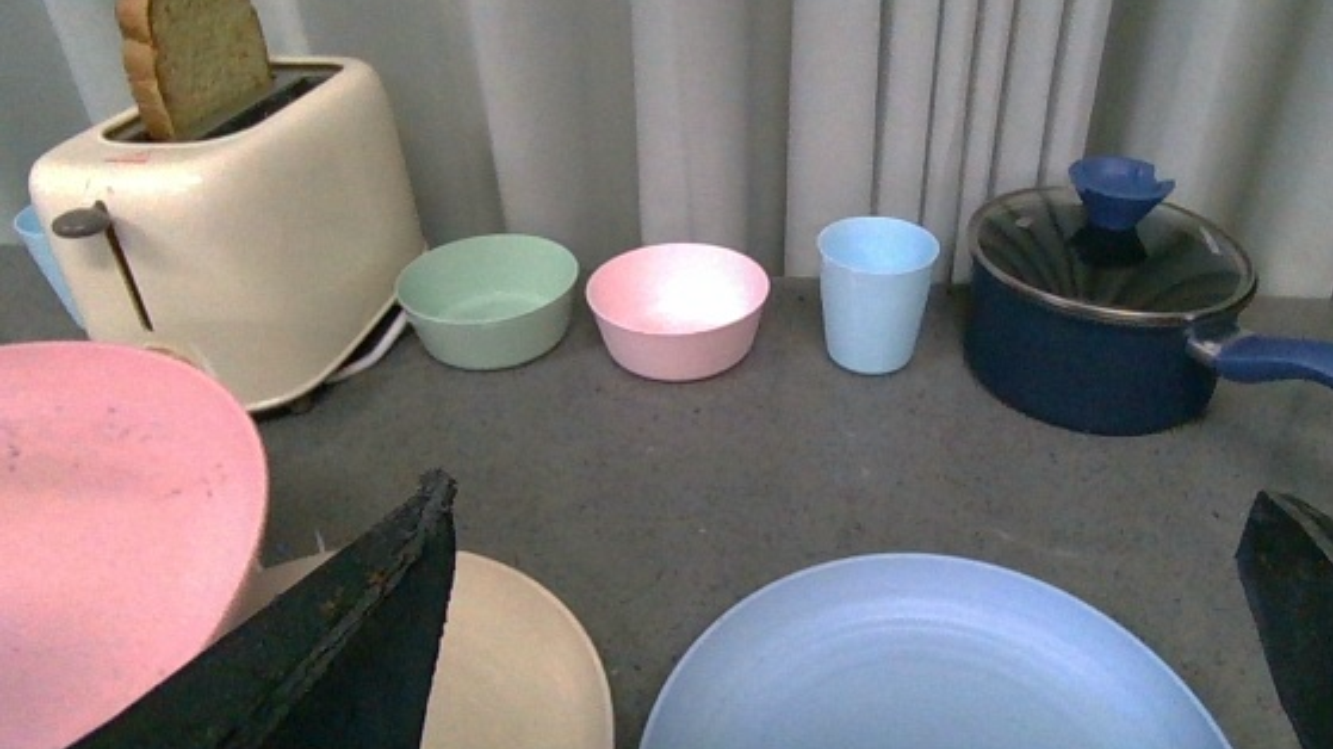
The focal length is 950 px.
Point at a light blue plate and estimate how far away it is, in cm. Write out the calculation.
Position in the image: (888, 709)
Endpoints: (654, 709), (1205, 709)
Span in the image = 1205 − 654 = 551 px
Actual span ≈ 21.2 cm
Distance from the camera = focal length × actual span ÷ span in the image = 950 × 21.2 ÷ 551 = 36.6 cm
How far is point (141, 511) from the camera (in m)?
0.351
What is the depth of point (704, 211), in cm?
69.3
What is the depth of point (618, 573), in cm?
46.7
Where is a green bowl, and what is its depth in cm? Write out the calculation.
Position in the image: (485, 299)
Endpoints: (399, 301), (571, 301)
Span in the image = 571 − 399 = 172 px
Actual span ≈ 11.2 cm
Distance from the camera = focal length × actual span ÷ span in the image = 950 × 11.2 ÷ 172 = 61.9 cm
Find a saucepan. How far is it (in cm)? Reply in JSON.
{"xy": [1110, 294], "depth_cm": 52.9}
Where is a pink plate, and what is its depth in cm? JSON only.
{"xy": [134, 490], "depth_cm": 35.5}
